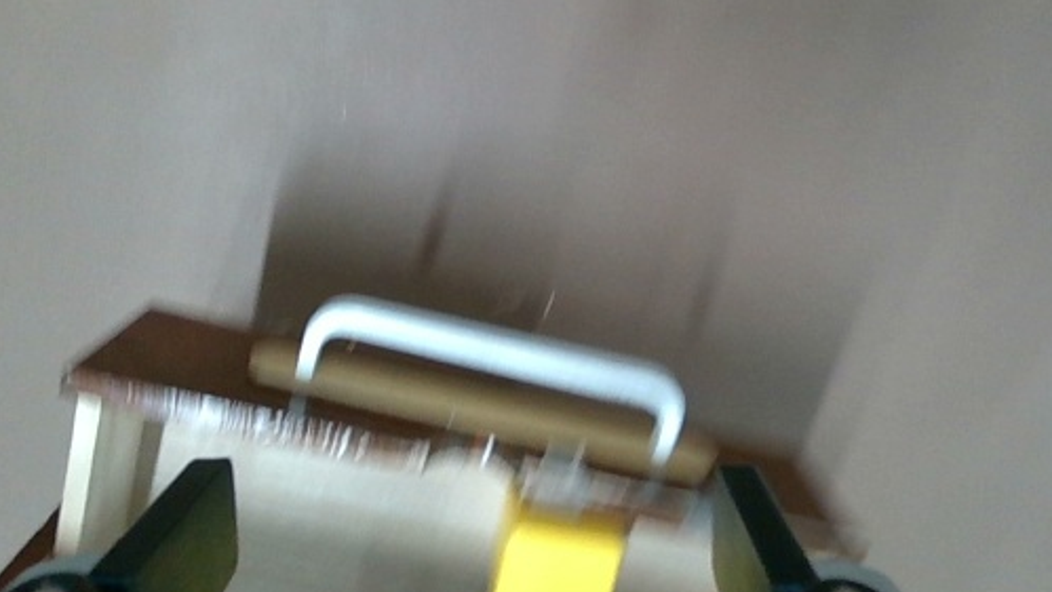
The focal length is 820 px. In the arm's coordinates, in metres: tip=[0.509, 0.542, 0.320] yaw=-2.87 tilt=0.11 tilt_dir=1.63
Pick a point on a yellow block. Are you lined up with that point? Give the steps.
Yellow block: at (557, 563)
Where the gripper would land: (525, 165)
Gap right in the picture ≈ 0.016 m
Gap up in the picture ≈ -0.170 m
Picture right, in the arm's axes = (cos(yaw), sin(yaw)) = (cos(-2.87), sin(-2.87)) = (-0.963, -0.268)
Picture up, in the arm's axes = (-sin(yaw), cos(yaw)) = (0.268, -0.963)
Move = gap right × picture right + gap up × picture up = 0.016 × (-0.963, -0.268) + (-0.170) × (0.268, -0.963) = (-0.061, 0.159) m
New position = tip + move = (0.509, 0.542) + (-0.061, 0.159) = (0.448, 0.701) m
Length of the move = √((-0.061)² + 0.159²) = 0.170 m
Lined up (within 0.02 m)? 0.170 ≥ 0.02, so no
